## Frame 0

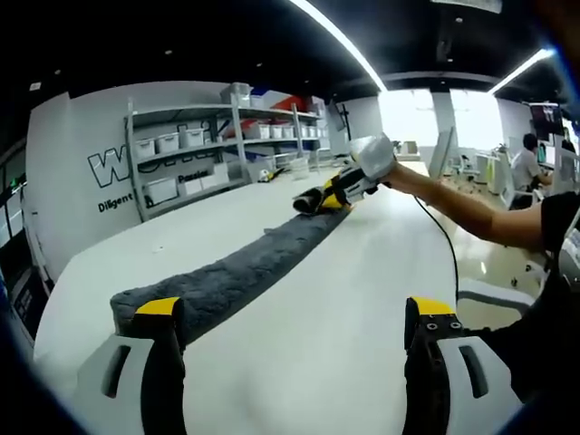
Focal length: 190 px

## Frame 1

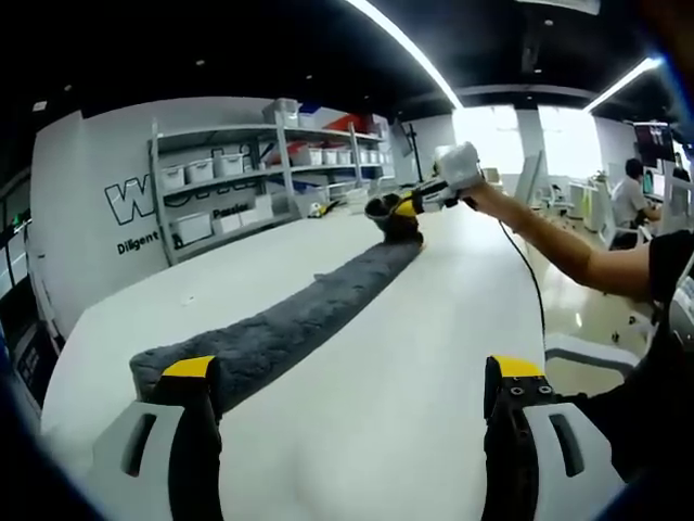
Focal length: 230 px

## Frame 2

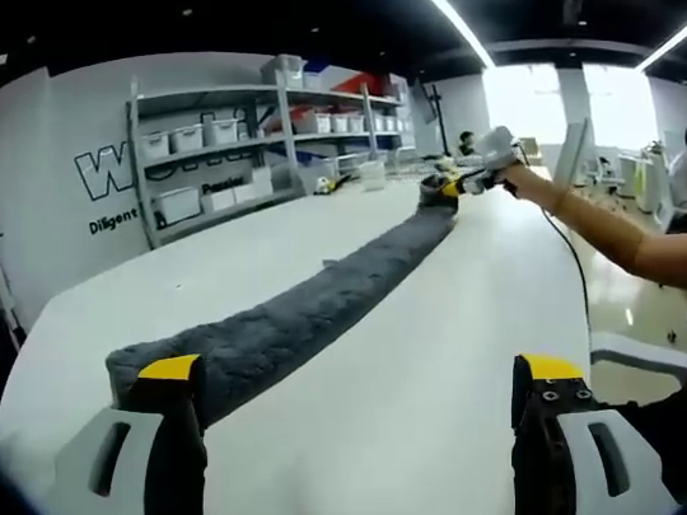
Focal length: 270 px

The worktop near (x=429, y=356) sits 202 mm from the camera.
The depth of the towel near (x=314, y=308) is 264 mm.
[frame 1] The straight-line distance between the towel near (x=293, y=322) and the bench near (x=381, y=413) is 139 mm.
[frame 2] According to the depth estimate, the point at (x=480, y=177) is 450 mm from the camera.
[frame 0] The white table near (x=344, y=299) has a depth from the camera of 195 mm.
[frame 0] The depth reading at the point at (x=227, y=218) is 593 mm.
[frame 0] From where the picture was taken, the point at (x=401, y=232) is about 316 mm away.
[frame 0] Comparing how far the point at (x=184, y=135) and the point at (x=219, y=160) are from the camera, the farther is the point at (x=219, y=160).
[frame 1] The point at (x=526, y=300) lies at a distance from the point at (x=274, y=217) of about 2568 mm.
